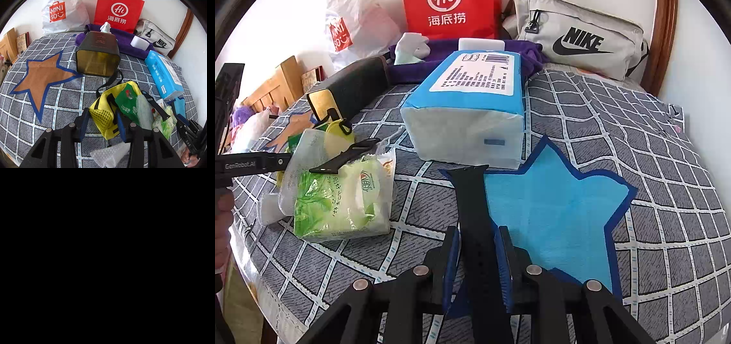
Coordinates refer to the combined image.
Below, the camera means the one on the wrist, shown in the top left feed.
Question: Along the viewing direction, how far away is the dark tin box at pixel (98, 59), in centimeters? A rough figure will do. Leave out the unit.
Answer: 13

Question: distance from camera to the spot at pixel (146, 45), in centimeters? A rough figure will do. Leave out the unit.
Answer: 28

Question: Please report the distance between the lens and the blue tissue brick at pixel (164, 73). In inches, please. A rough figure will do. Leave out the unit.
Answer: 6

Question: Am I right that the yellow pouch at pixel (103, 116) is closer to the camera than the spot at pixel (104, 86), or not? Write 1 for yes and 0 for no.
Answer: 1

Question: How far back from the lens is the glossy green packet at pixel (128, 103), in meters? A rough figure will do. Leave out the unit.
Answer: 0.10

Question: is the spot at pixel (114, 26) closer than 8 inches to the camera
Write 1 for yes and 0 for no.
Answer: 0

